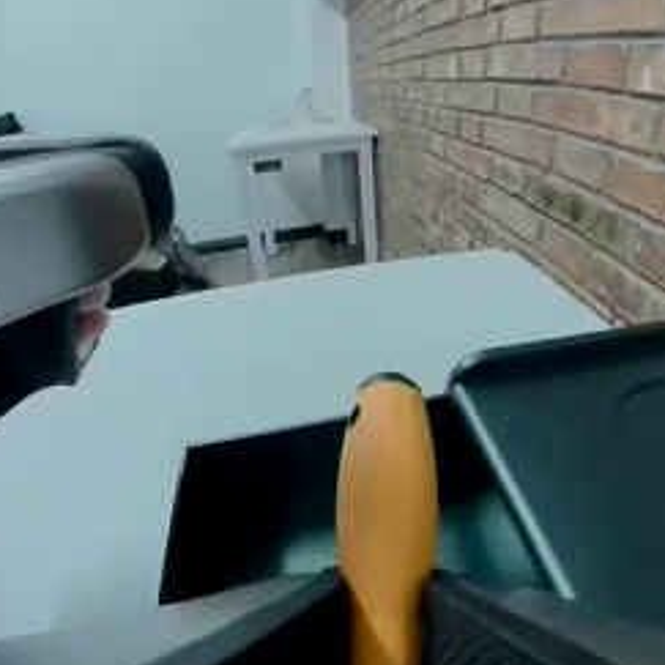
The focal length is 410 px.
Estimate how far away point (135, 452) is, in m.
0.256
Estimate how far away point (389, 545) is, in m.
0.102
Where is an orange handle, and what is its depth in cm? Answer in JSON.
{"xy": [387, 496], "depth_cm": 10.7}
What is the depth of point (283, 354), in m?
0.338
